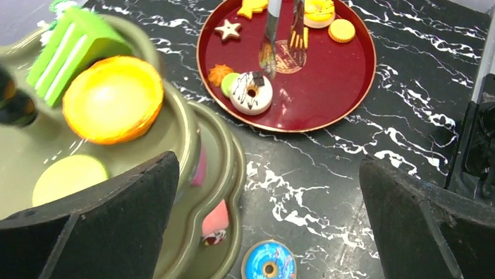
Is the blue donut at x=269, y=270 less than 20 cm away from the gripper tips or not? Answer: no
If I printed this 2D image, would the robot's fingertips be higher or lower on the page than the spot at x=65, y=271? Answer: higher
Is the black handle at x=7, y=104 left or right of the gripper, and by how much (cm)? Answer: left: 14.0 cm
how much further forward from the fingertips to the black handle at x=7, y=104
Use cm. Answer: ~2.8 cm
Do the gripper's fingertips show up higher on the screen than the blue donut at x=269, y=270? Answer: yes
